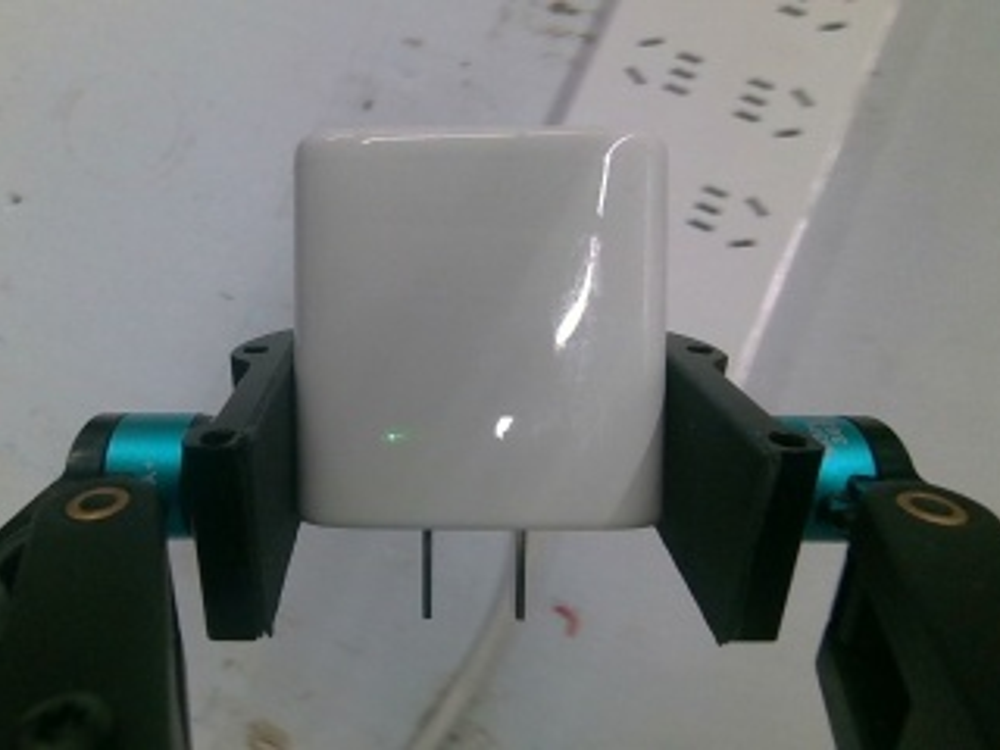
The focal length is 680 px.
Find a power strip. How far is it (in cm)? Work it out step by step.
Pixel: (732, 79)
Opposite edges: (579, 89), (819, 189)
Apparent size = sqrt((819 - 579)^2 + (189 - 89)^2) = 260 px
Physical size: about 8.7 cm
Depth = focal length * physical size / apparent size = 680 * 8.7 / 260 = 22.8 cm
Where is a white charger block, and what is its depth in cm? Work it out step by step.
Pixel: (479, 260)
Opposite edges: (479, 132), (479, 526)
Apparent size = 526 - 132 = 394 px
Physical size: about 5.2 cm
Depth = focal length * physical size / apparent size = 680 * 5.2 / 394 = 9.0 cm
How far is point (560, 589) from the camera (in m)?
0.234
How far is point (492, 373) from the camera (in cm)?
8.9
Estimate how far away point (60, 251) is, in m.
0.271
